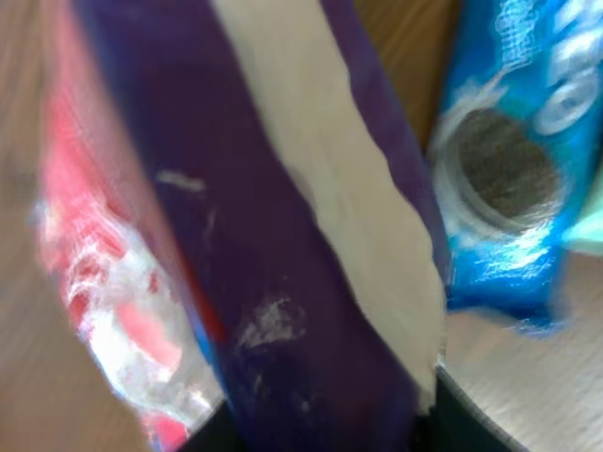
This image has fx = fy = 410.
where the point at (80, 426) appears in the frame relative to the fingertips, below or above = below
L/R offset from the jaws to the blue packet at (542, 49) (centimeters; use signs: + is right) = 7.6
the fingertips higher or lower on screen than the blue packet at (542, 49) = lower
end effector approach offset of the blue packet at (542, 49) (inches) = 3.5
